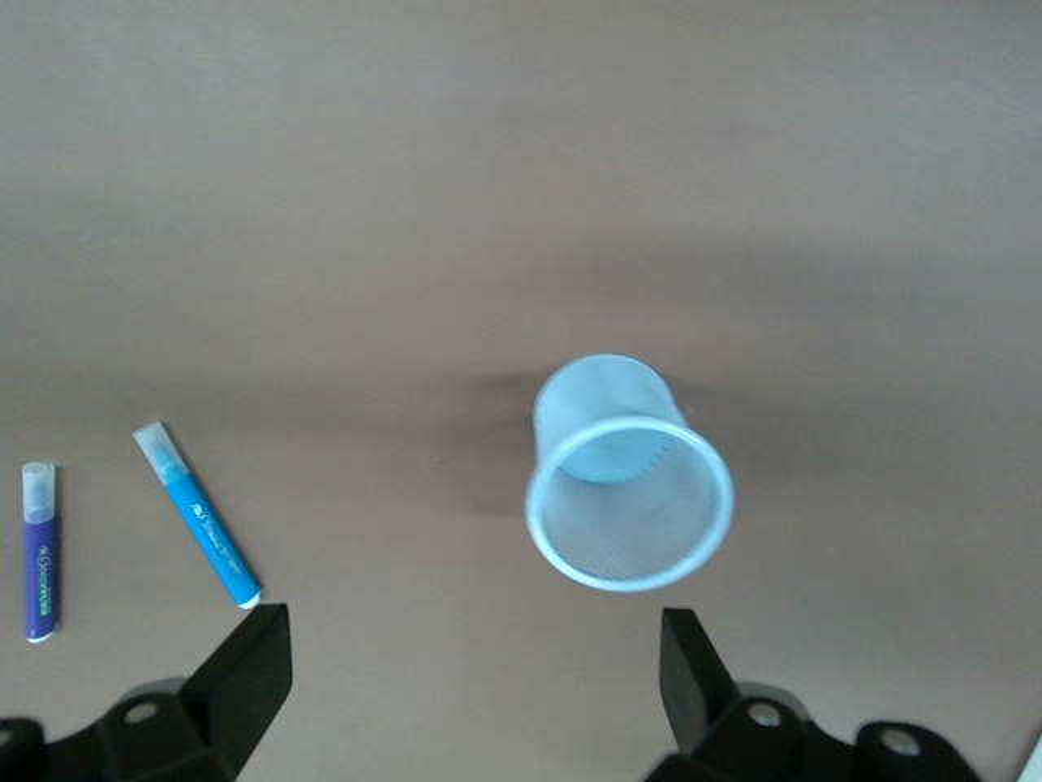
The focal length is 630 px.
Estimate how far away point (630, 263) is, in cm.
33.6
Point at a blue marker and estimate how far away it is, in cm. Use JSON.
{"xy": [186, 496], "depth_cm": 37.7}
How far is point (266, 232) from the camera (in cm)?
32.9
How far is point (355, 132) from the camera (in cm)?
31.2
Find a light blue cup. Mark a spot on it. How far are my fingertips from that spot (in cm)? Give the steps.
Where the fingertips would meet: pixel (483, 623), depth ≈ 16.4 cm
Light blue cup: pixel (630, 496), depth ≈ 35.7 cm
Ahead = object depth - fingertip depth = 35.7 - 16.4 = 19.3 cm
Right of the fingertips ≈ 7.1 cm
Down from the fingertips ≈ -0.2 cm
Straight-line distance = √(ahead² + right² + down²) = √(19.3² + 7.1² + (-0.2)²) = 20.6 cm
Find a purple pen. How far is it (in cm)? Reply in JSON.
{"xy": [38, 476], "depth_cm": 37.2}
